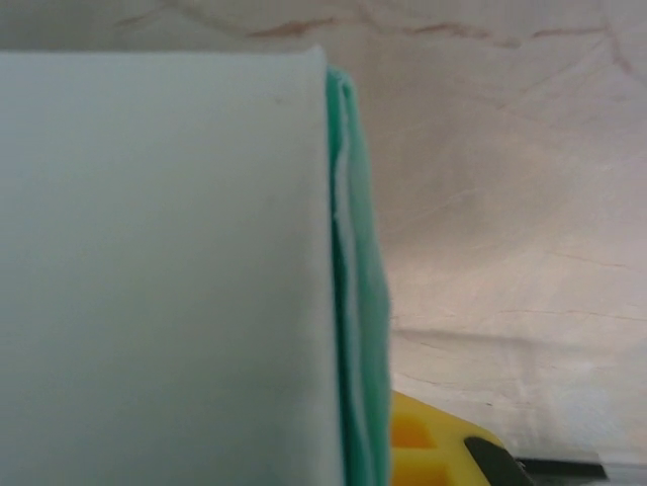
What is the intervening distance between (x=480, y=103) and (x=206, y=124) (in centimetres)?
4.4

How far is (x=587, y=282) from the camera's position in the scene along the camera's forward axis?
107mm

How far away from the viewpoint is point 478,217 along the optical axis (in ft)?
0.284

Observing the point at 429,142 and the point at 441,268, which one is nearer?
the point at 429,142

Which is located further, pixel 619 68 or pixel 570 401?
pixel 570 401

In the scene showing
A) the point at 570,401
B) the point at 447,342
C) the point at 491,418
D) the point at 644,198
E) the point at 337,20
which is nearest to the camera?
the point at 337,20

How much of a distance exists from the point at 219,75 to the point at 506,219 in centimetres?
6.6

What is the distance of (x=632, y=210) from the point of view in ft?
0.279

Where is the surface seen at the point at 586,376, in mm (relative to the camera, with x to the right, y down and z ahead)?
(108, 53, 159)

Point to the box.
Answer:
(163, 274)

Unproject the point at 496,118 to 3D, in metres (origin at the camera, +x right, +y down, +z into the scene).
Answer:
(0.031, -0.021, 0.068)

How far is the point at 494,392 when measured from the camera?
17.3cm

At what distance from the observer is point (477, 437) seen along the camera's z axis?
0.206 ft

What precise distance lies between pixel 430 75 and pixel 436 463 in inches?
2.30

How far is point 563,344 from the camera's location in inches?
5.36

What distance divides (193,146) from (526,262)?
0.277 ft

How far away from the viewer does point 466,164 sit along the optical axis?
75 mm

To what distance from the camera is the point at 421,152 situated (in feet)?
0.241
